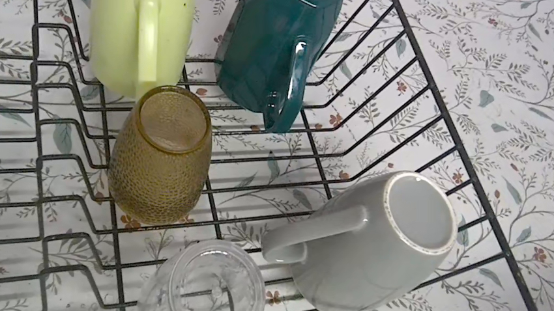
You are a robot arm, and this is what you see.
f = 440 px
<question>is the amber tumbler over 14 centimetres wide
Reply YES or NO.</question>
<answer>NO</answer>
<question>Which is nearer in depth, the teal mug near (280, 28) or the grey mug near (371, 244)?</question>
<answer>The grey mug</answer>
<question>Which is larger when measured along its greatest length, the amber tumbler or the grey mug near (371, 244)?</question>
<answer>The grey mug</answer>
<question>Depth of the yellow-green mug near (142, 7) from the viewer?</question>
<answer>29.5 centimetres</answer>
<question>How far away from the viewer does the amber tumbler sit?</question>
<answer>26.9 centimetres</answer>
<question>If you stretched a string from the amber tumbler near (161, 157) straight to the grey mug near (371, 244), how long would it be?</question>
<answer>13.9 centimetres</answer>
